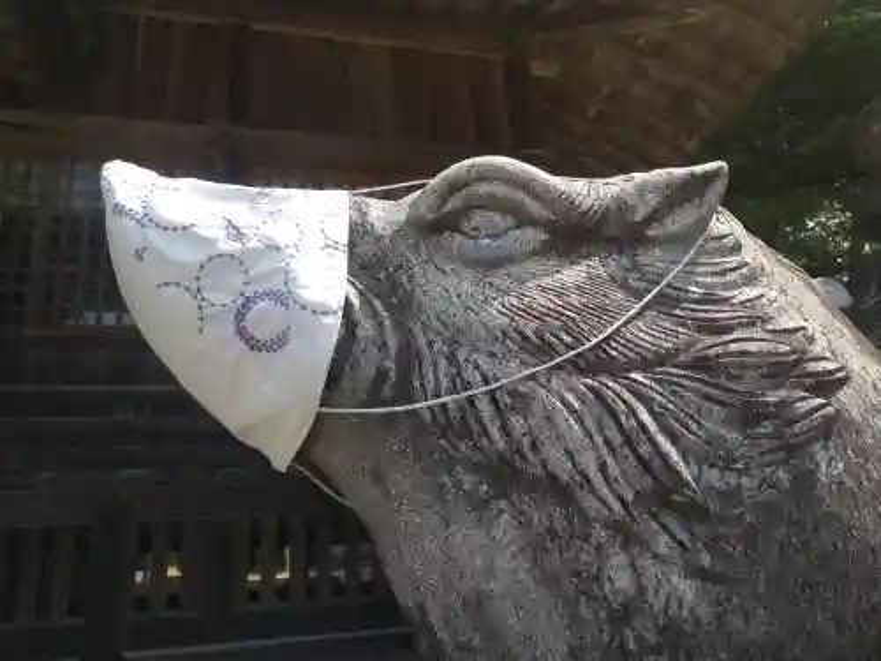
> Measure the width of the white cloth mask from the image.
18cm
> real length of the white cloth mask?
25cm
